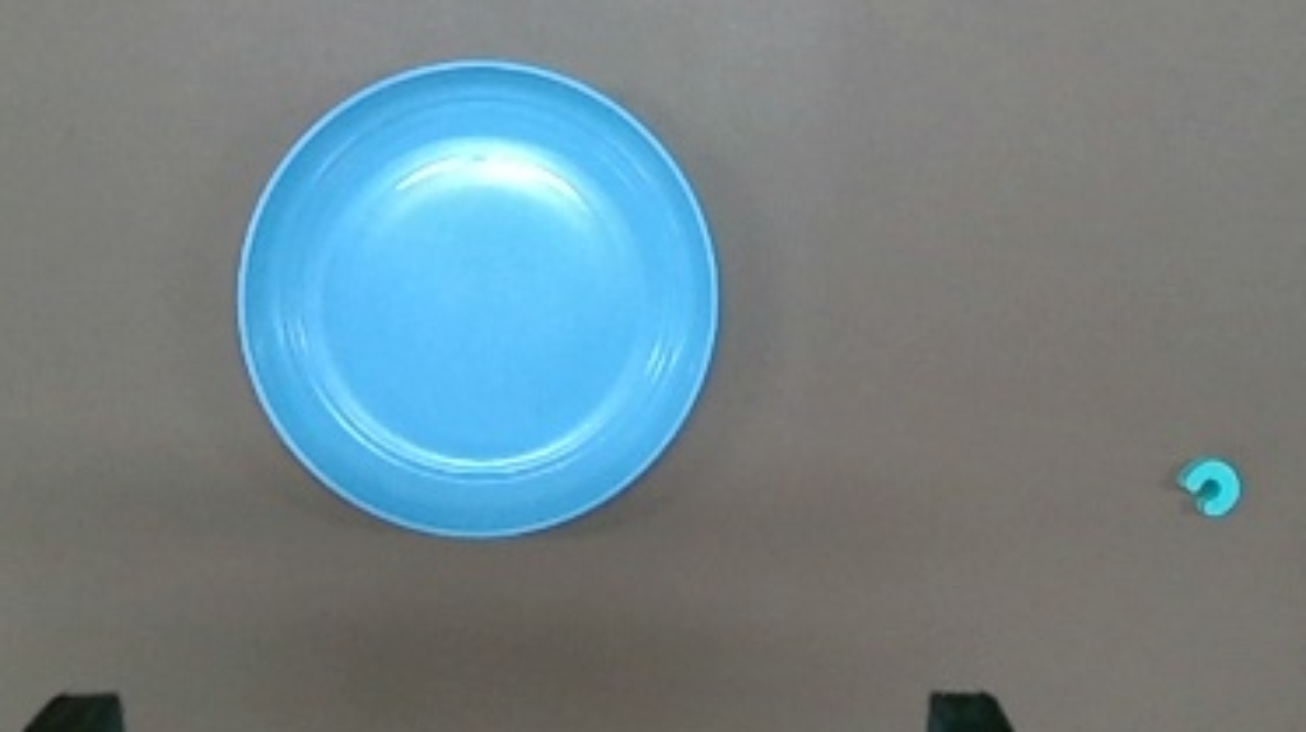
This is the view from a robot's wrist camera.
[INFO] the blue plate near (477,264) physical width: 19.8 cm
